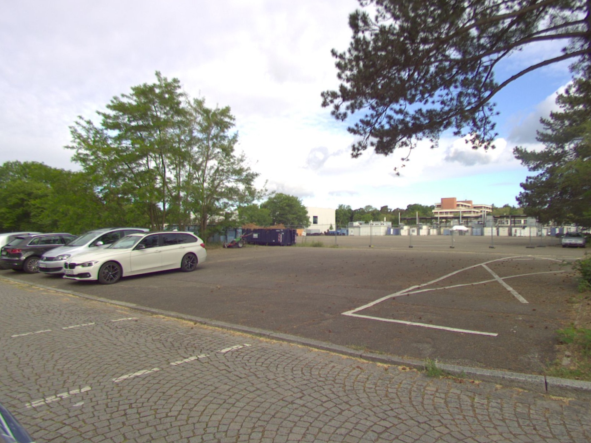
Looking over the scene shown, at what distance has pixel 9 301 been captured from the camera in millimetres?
8759

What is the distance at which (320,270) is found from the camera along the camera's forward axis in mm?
13055

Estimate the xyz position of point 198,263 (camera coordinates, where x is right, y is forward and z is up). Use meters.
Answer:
(-3.48, 13.88, -1.48)

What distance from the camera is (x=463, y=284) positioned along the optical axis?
386 inches

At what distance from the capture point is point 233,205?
26.4m

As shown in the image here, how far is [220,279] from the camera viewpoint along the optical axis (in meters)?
11.4

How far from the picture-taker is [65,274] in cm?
1114

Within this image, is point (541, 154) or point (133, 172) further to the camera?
point (541, 154)

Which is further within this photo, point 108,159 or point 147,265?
point 108,159

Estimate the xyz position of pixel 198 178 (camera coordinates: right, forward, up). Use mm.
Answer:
(-6715, 26619, 2881)

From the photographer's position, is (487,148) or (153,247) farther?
(487,148)

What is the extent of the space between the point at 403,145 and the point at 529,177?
38.5 meters

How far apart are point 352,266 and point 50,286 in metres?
9.81

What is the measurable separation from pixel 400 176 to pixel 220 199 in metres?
16.3

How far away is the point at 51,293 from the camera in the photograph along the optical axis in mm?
10564

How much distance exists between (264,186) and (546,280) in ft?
64.2

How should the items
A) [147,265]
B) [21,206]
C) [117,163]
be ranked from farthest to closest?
[21,206]
[117,163]
[147,265]

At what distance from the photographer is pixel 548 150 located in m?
42.0

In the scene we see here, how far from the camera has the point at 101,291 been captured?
1016 cm

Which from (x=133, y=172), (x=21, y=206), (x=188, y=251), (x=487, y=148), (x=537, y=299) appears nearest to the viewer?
(x=537, y=299)

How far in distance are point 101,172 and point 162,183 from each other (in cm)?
333

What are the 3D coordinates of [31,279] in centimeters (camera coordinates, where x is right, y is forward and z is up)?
(-906, 1329, -192)

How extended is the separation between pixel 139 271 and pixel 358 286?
22.3ft
